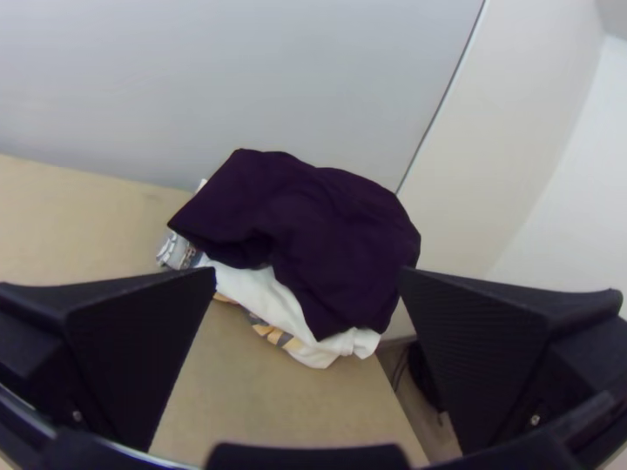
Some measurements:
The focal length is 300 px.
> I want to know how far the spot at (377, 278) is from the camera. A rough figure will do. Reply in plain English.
Estimated at 28 centimetres.
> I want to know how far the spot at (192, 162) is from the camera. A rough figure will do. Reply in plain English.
Estimated at 55 centimetres.
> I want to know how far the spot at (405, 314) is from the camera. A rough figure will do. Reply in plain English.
Estimated at 133 centimetres.
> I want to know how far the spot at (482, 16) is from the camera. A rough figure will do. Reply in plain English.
Estimated at 52 centimetres.
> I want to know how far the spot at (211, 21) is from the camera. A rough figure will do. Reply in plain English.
Estimated at 39 centimetres.
